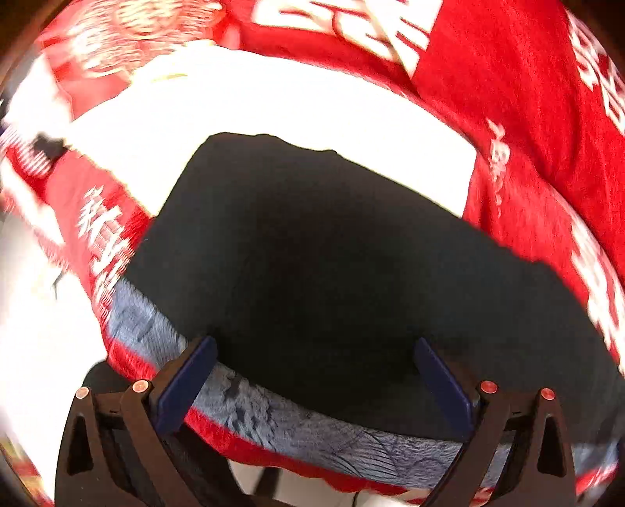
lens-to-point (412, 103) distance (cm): 27.5
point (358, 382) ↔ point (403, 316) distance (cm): 4.0
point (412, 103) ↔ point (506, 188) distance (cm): 18.4
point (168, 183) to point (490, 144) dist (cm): 43.6
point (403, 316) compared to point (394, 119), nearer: point (403, 316)
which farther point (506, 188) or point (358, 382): point (506, 188)
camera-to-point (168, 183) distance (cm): 17.1
